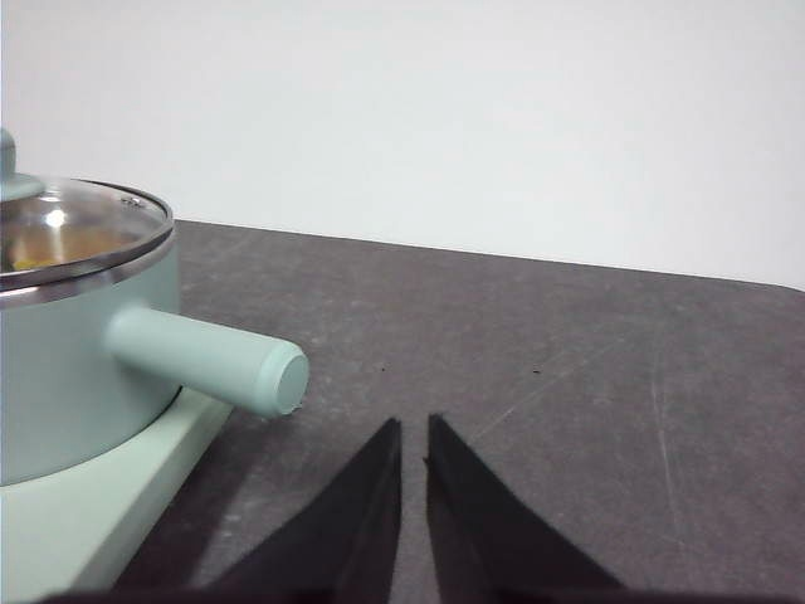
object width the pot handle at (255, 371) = 28 millimeters.
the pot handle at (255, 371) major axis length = 87 millimeters.
